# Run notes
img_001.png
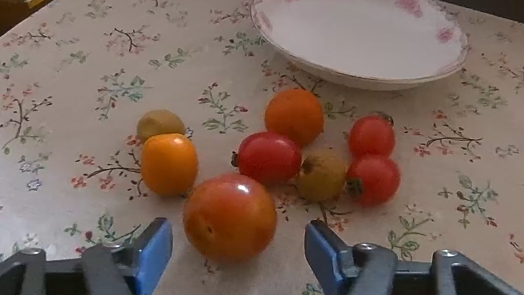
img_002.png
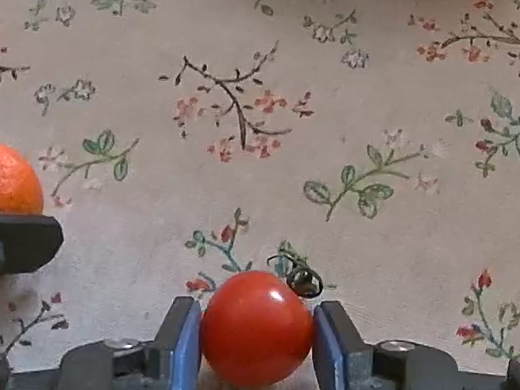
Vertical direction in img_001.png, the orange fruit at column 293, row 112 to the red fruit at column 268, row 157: down.
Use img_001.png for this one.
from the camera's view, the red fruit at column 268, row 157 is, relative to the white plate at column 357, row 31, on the left.
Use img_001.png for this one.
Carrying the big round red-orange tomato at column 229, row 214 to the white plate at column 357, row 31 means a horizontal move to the right in the frame.
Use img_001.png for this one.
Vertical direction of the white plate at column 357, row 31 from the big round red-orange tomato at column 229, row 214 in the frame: up
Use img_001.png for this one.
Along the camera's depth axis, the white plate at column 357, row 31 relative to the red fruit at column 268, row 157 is farther.
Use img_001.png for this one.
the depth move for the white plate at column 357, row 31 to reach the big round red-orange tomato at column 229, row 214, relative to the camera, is closer
